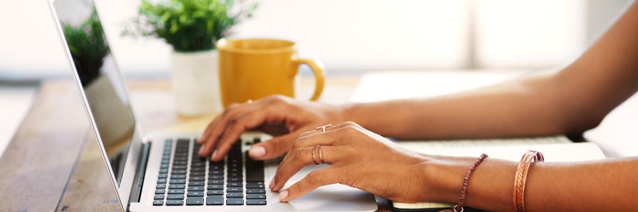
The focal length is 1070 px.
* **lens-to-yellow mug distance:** 48 inches
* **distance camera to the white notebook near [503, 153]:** 41 inches
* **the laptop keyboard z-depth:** 40 inches
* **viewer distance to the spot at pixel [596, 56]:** 44 inches
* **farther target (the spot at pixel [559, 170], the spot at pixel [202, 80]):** The spot at pixel [202, 80]
